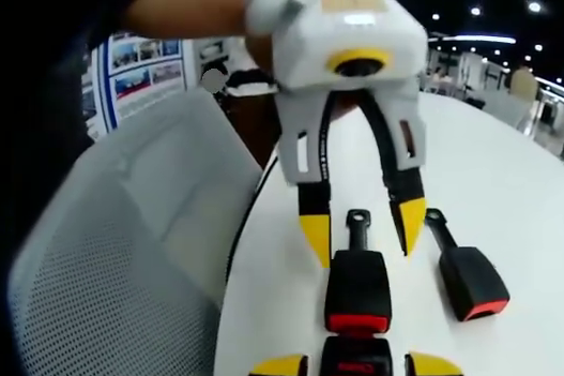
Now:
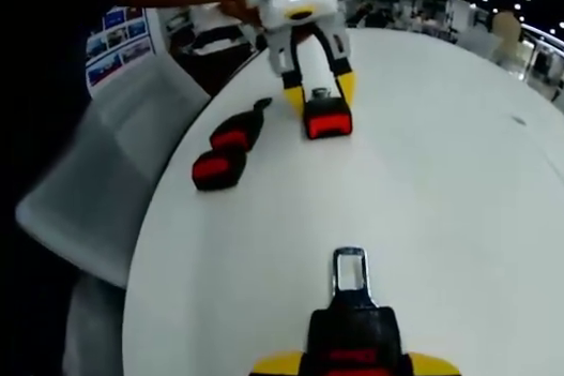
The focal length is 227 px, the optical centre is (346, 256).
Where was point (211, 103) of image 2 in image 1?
[266, 179]
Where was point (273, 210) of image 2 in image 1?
out of view
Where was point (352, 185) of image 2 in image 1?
out of view
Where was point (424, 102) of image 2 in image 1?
[525, 236]
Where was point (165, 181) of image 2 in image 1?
[230, 339]
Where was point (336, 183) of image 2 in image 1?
out of view
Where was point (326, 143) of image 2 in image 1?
[473, 326]
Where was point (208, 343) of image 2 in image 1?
out of view
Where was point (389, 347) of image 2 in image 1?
on the gripper
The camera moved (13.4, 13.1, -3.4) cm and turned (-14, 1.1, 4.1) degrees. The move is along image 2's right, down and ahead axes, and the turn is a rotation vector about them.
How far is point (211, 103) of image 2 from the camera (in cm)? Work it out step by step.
In image 1: (266, 179)
Lens distortion: too large to triangulate
Estimated depth ~ 32.1 cm
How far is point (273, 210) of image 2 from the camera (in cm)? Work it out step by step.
In image 1: out of view, so can't triangulate
Estimated depth ~ 17.9 cm
